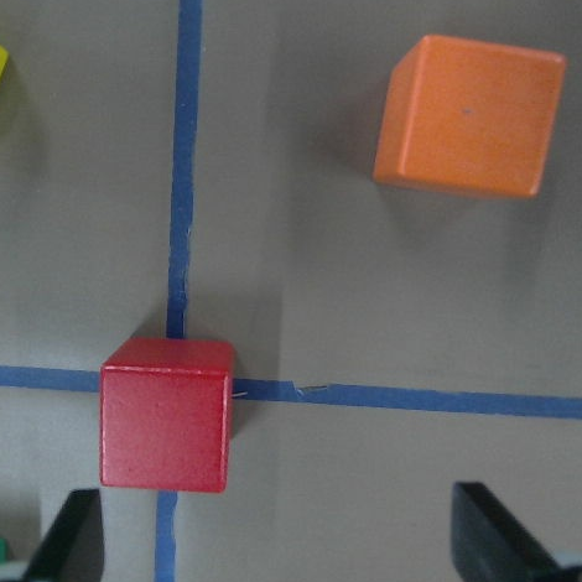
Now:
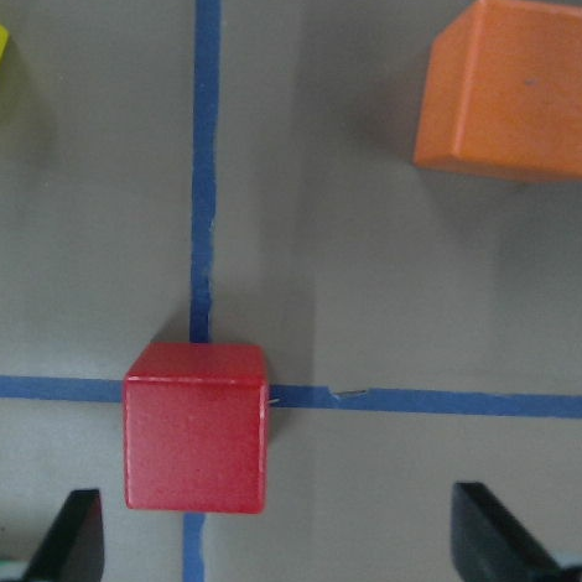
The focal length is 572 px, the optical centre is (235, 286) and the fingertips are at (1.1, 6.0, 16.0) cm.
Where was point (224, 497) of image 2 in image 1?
[189, 476]
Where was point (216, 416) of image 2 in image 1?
[183, 403]
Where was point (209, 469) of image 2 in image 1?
[176, 451]
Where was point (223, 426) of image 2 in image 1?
[190, 412]
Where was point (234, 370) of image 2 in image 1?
[202, 363]
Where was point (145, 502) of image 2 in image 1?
[117, 479]
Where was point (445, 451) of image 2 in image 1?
[399, 443]
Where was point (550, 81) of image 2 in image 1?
[486, 110]
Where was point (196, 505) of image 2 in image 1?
[164, 484]
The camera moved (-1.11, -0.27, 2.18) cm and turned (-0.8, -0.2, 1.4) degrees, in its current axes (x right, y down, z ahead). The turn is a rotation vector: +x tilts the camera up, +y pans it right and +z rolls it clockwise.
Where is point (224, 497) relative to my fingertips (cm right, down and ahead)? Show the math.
Same point in image 1: (189, 476)
Lens distortion: small
Corrected for the turn = (189, 476) rotated by (0.8, 0.2, -1.4) degrees = (196, 468)
Shift in y = 468 - 497 = -29 px
Pixels from centre = 468 - 286 = 182 px
Depth = (focal length * move down - pixels from centre * move ahead) / shift = (572 * (-0.27) - 182 * 2.18) / (-29) = (-154.44 - 396.76) / (-29) = -551.2 / (-29) = 19.0 cm
Right of the camera = (x - centre x) * depth / focal length = (224 - 235) * 19.0 / 572 = -0.4 cm
Down from the camera = (y - centre y) * depth / focal length = (497 - 286) * 19.0 / 572 = 7.0 cm
From the fingertips = (right, down, depth) - fingertips = (-0.4, 7.0, 19.0) - (1.1, 6.0, 16.0) = (-1.5, 1.0, 3.0) cm
Is that point where the fingertips would close? no
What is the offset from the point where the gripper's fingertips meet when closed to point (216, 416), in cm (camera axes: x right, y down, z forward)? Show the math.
Same point in image 1: (183, 403)
Lens distortion: small
Corrected for the turn = (183, 403) rotated by (0.8, 0.2, -1.4) degrees = (188, 396)
Shift in x = 188 - 216 = -28 px
Pixels from centre = 188 - 235 = -47 px
Depth = (focal length * move right - pixels from centre * move ahead) / shift = (572 * (-1.11) - (-47) * 2.18) / (-28) = (-634.92 - (-102.46)) / (-28) = -532.46 / (-28) = 19.0 cm
Right of the camera = (x - centre x) * depth / focal length = (216 - 235) * 19.0 / 572 = -0.6 cm
Down from the camera = (y - centre y) * depth / focal length = (416 - 286) * 19.0 / 572 = 4.3 cm
From the fingertips = (right, down, depth) - fingertips = (-0.6, 4.3, 19.0) - (1.1, 6.0, 16.0) = (-1.7, -1.7, 3.0) cm
Is that point where the fingertips would close? no
